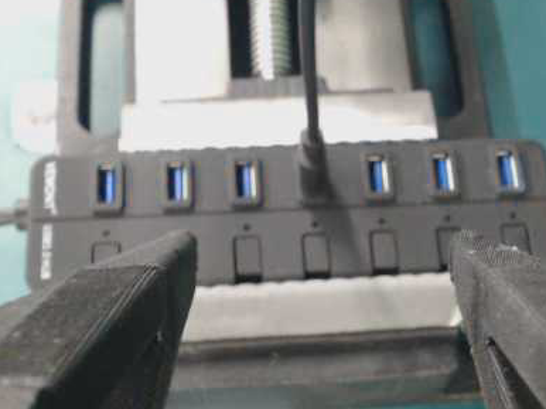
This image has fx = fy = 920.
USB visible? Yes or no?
yes
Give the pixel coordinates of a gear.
no gear in this image
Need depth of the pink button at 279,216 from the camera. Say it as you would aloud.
not in the image
